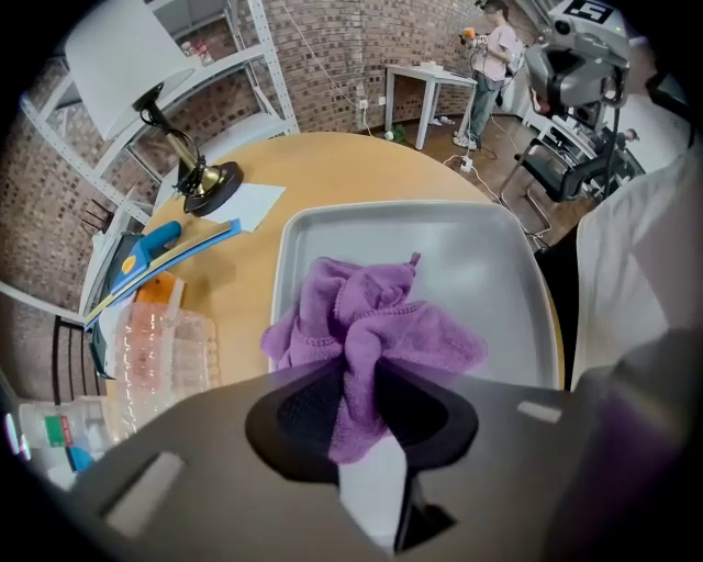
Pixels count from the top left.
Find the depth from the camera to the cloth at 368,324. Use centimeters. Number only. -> 10.6
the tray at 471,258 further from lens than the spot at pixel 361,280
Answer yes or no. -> Yes
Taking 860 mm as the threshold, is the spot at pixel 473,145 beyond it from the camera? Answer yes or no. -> Yes
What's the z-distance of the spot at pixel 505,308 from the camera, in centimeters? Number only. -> 12.9
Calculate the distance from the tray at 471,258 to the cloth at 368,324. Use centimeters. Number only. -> 12.9
